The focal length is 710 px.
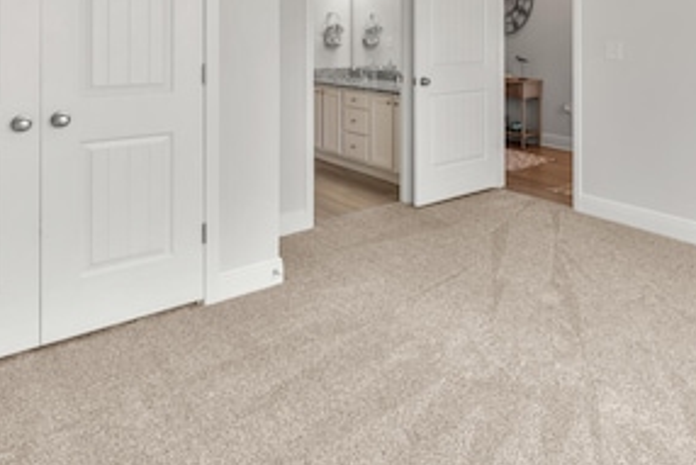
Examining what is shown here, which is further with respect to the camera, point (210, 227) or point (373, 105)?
point (373, 105)

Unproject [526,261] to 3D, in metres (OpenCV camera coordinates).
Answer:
(1.03, 0.16, 3.92)

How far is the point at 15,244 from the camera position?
10.1 ft

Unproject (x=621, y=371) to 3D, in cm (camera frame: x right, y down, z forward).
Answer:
(104, 53, 255)

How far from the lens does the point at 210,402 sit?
8.58 feet

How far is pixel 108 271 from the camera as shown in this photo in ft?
10.9

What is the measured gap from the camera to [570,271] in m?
3.72

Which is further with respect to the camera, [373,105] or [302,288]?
[373,105]

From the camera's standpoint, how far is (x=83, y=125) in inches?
124

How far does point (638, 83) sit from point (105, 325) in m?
3.35

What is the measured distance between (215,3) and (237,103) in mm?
478

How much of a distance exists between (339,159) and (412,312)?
3.77 meters

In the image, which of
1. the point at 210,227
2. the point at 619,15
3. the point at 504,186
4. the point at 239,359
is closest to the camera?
the point at 239,359

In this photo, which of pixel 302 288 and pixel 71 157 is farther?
pixel 302 288

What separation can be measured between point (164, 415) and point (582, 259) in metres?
2.39

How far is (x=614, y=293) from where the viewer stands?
3.36 meters

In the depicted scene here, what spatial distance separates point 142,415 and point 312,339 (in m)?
0.75

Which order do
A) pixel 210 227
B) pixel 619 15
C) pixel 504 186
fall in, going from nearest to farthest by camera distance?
pixel 210 227
pixel 619 15
pixel 504 186

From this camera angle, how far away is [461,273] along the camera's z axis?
3.78 m

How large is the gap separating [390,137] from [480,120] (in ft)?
2.59

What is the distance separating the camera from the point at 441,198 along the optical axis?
17.7 feet

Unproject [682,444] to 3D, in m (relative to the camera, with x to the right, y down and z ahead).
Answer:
(1.03, 0.65, 2.04)

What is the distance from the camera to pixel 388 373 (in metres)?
2.70
